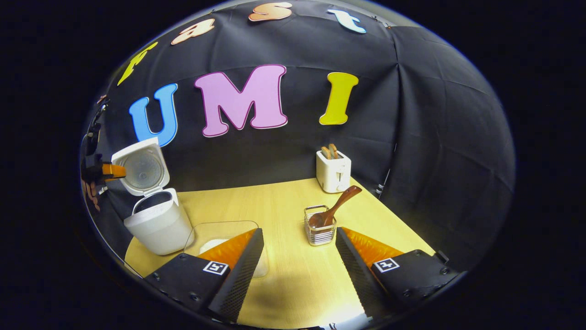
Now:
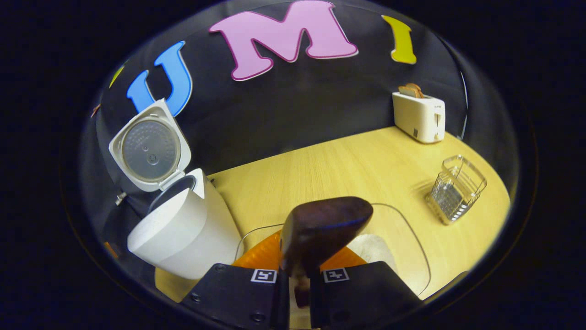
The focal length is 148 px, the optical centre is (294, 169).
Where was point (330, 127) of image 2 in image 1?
[262, 174]
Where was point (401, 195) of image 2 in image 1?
[290, 225]
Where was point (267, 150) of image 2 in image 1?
[218, 184]
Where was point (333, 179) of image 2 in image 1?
[253, 210]
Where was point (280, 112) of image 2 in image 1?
[229, 161]
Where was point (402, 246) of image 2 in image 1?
[280, 252]
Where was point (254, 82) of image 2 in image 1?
[216, 138]
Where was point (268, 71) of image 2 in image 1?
[225, 133]
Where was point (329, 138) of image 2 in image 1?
[261, 182]
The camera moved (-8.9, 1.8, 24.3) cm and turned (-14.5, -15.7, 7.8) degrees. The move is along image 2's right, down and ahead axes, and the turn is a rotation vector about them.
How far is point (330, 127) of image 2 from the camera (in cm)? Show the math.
Match in image 1: (262, 174)
Lens distortion: too large to triangulate
Estimated depth ≈ 47.5 cm
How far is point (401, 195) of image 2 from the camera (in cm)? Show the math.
Match in image 1: (290, 225)
Lens distortion: too large to triangulate
Estimated depth ≈ 25.6 cm
